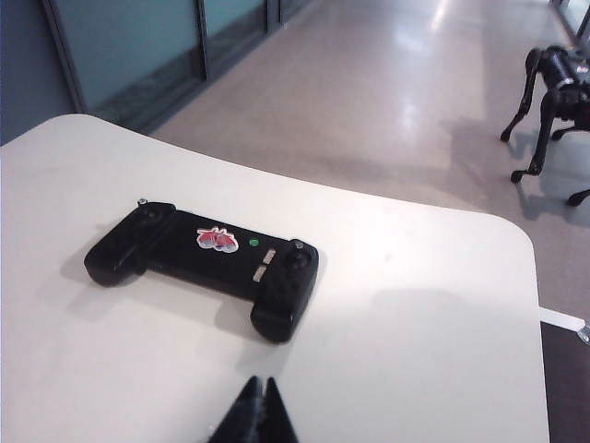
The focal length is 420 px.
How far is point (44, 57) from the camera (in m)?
1.355
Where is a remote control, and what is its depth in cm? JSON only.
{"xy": [265, 269], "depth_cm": 42.1}
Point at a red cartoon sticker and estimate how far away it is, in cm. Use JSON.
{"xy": [218, 239], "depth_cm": 45.1}
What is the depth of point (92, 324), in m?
0.396
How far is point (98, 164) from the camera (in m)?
0.589
